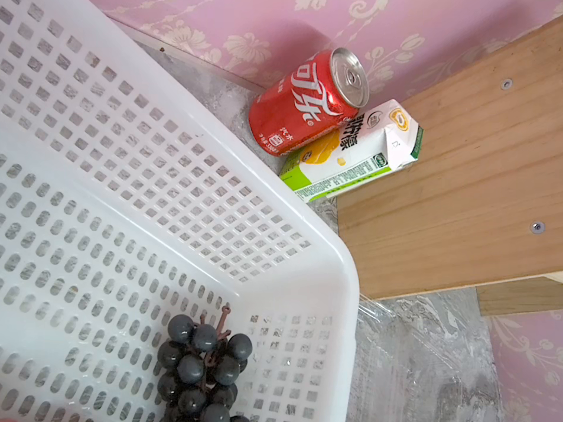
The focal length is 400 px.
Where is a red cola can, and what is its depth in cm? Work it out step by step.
Pixel: (300, 109)
Edge pixels: (255, 139), (362, 66)
Size in the image = √((362 - 255)² + (139 - 66)²) = 130 px
Real size ≈ 12.1 cm
Distance = focal length × real size / size in the image = 400 × 12.1 / 130 = 37.2 cm
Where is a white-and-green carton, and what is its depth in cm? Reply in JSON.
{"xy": [375, 143], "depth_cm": 35.6}
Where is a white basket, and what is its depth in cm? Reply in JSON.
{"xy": [87, 212], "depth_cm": 28.2}
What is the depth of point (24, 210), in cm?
25.7
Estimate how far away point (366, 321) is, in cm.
48.2
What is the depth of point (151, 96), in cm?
23.1
